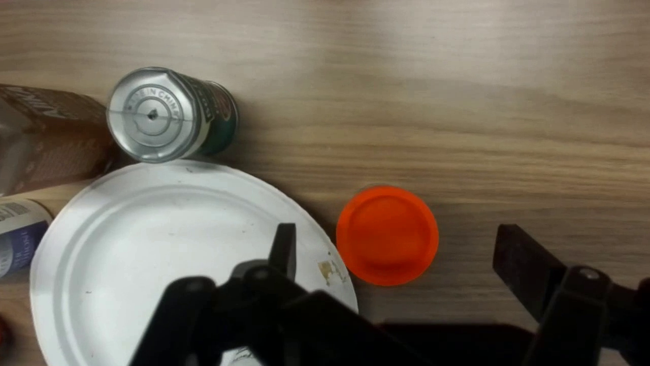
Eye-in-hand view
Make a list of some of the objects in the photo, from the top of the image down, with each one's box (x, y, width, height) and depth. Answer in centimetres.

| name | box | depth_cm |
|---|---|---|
| green silver can | [107, 67, 132, 96] | 17.6 |
| white paper plate | [30, 160, 327, 206] | 26.0 |
| orange round lid | [336, 186, 103, 100] | 18.9 |
| purple white container | [0, 199, 52, 79] | 23.5 |

